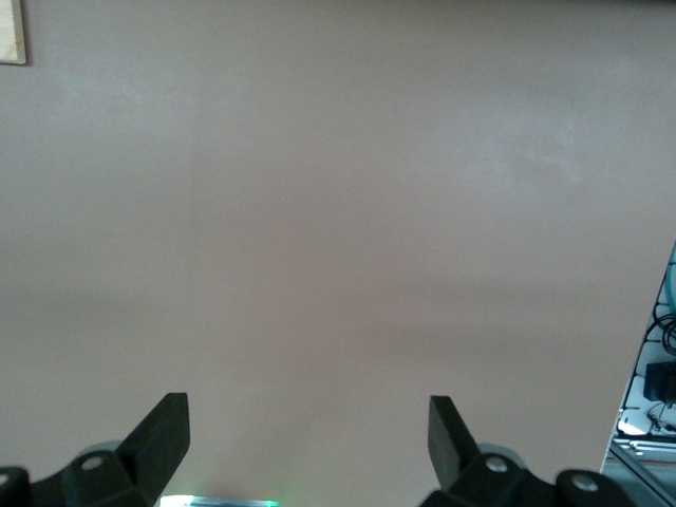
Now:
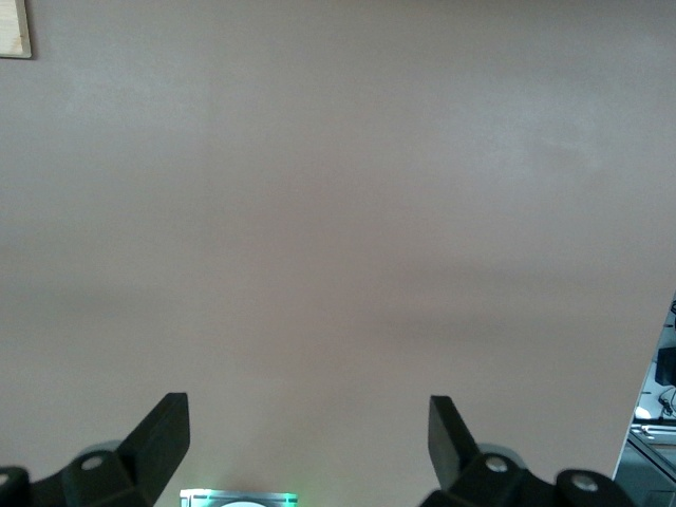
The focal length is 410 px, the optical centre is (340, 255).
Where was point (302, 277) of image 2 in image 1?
[287, 283]
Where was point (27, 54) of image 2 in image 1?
[22, 60]
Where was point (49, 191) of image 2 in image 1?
[38, 194]
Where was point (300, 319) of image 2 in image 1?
[284, 325]
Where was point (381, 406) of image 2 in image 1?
[364, 413]
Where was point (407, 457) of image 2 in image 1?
[389, 466]
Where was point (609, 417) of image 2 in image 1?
[591, 429]
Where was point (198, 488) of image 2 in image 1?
[178, 494]
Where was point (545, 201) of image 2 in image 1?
[526, 213]
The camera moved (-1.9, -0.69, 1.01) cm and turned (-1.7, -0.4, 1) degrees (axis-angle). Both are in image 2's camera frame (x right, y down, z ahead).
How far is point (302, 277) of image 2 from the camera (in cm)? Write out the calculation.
Match in image 1: (287, 283)
Lens distortion: small
Without the rotation = (287, 283) rotated by (1.7, 0.4, -1) degrees = (290, 272)
Disparity in x = 290 - 302 = -12 px
Pixels from centre = 290 - 340 = -50 px
Depth = (focal length × move right - pixels from centre × move ahead) / disparity = (410 × (-1.9) - (-50) × 1.01) / (-12) = (-779 - (-50.5)) / (-12) = -728.5 / (-12) = 60.7 cm
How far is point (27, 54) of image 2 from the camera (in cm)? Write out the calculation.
Match in image 1: (22, 60)
Lens distortion: small
Without the rotation = (22, 60) rotated by (1.7, 0.4, -1) degrees = (19, 52)
Disparity in x = 19 - 27 = -8 px, too small to triangulate
Depth by eye ≈ 51.4 cm
